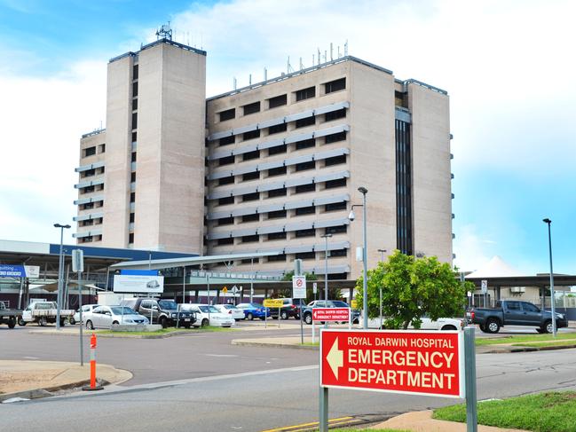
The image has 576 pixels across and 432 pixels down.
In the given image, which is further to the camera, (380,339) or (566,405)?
(566,405)

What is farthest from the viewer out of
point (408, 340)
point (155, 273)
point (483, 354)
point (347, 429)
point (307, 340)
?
point (155, 273)

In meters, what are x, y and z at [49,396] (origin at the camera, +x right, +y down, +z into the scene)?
(-4.59, 3.48, 13.74)

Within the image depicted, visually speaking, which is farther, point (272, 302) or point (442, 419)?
point (272, 302)

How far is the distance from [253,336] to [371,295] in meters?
8.55

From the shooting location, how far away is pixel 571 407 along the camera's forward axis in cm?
998

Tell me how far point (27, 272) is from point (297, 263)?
1467 inches

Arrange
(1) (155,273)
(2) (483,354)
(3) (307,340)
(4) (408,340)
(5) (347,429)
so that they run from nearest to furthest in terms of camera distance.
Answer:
(4) (408,340) → (5) (347,429) → (2) (483,354) → (3) (307,340) → (1) (155,273)

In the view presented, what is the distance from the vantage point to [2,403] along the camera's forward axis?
503 inches

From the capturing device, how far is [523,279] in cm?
6667

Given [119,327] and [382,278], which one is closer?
[382,278]

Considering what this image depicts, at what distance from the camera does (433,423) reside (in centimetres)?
956

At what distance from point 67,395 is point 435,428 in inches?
307

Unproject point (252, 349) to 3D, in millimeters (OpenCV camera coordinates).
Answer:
(-1334, 5040, 26875)

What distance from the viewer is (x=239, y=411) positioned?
448 inches

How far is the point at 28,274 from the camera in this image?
58201 millimetres

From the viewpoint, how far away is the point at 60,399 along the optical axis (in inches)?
516

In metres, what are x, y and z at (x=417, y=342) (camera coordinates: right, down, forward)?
(1.14, 1.12, 6.31)

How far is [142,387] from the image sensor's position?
15.2 metres

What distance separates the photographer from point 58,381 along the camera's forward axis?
1513 cm

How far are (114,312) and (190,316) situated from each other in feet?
14.8

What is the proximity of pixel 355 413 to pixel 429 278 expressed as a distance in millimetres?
17302

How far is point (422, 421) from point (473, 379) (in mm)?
4141
